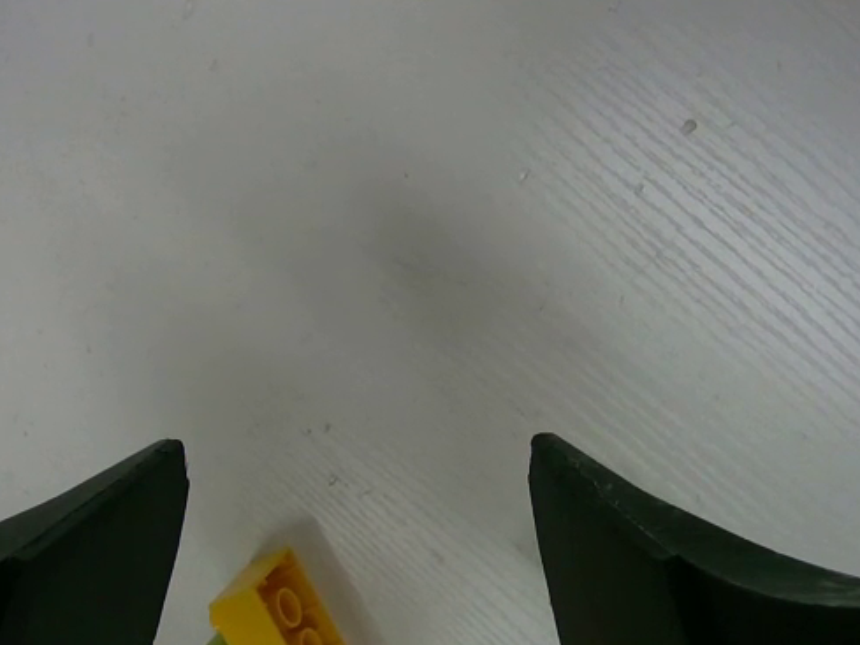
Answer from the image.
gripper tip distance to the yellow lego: 10.3 centimeters
